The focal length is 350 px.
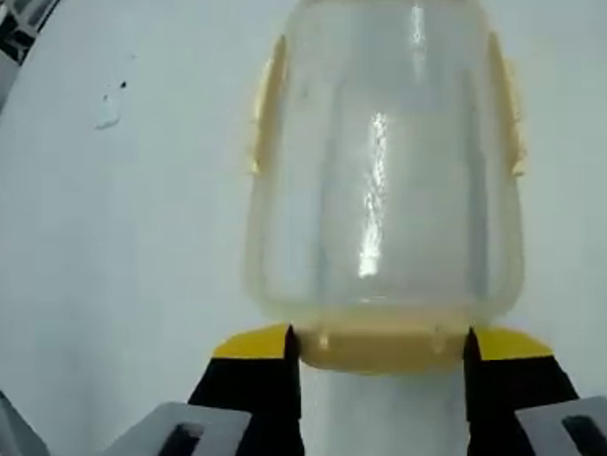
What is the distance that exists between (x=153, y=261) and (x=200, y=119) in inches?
5.38

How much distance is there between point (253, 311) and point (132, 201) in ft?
0.561

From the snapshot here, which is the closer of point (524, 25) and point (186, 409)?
point (186, 409)

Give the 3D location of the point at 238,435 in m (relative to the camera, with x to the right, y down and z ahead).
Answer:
(-0.016, 0.045, 0.064)

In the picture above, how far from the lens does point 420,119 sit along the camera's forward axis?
19.3cm

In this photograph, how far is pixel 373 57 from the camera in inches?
7.71

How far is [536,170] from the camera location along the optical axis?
0.198m

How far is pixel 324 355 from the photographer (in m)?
0.118

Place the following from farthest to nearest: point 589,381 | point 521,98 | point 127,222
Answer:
point 127,222 > point 521,98 > point 589,381

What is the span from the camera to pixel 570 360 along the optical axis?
166 mm

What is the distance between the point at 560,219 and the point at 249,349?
21.0cm

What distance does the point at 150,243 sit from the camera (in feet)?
0.975

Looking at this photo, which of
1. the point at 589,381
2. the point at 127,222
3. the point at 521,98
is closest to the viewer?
the point at 589,381

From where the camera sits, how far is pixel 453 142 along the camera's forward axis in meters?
0.187

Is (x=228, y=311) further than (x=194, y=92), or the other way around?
(x=194, y=92)

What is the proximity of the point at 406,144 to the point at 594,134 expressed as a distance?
0.511 feet

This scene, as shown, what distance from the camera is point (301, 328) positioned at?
0.385 feet

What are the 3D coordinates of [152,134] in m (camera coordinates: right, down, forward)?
(-0.162, -0.088, 0.328)

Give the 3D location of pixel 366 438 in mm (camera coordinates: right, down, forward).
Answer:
(34, 147, 204)

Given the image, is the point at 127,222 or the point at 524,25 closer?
the point at 524,25

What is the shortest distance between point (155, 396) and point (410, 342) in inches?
10.33

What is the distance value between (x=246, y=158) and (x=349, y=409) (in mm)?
205

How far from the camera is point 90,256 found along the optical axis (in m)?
0.327
